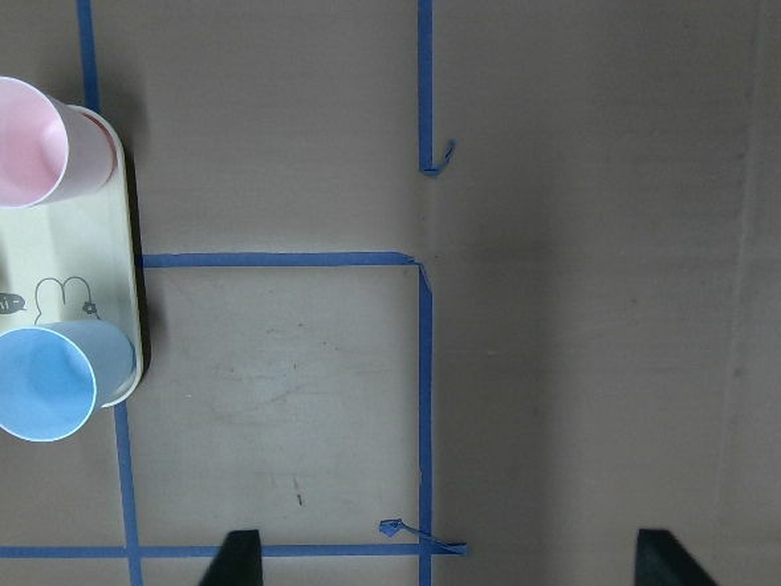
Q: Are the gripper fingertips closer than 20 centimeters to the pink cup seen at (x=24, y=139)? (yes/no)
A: No.
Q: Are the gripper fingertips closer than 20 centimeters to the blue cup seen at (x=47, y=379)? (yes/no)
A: No.
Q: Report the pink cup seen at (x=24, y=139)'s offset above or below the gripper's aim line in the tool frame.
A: Up by 15.4 centimeters.
